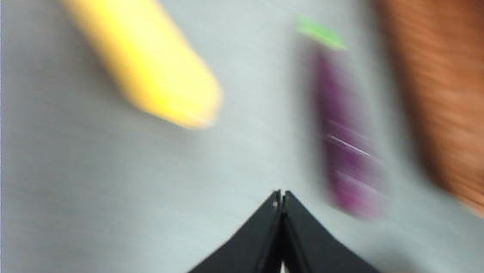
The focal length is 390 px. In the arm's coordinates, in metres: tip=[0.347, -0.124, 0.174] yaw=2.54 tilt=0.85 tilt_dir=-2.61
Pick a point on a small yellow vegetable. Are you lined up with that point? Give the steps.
Small yellow vegetable: pixel (140, 45)
Where the gripper would land, going straight down: (178, 245)
Gap right in the image ≈ -0.046 m
Gap up in the image ≈ 0.124 m
Image right, in the arm's axes = (cos(yaw), sin(yaw)) = (cos(2.54), sin(2.54)) = (-0.824, 0.566)
Image up, in the arm's axes = (-sin(yaw), cos(yaw)) = (-0.566, -0.824)
Move = gap right * image right + gap up * image up = -0.046 * (-0.824, 0.566) + 0.124 * (-0.566, -0.824) = (-0.032, -0.128) m
New position = tip + move = (0.347, -0.124) + (-0.032, -0.128) = (0.315, -0.252) m
Distance to move = sqrt((-0.032)^2 + (-0.128)^2) = 0.132 m
Lined up (within 0.02 m)? 0.132 >= 0.02, so no
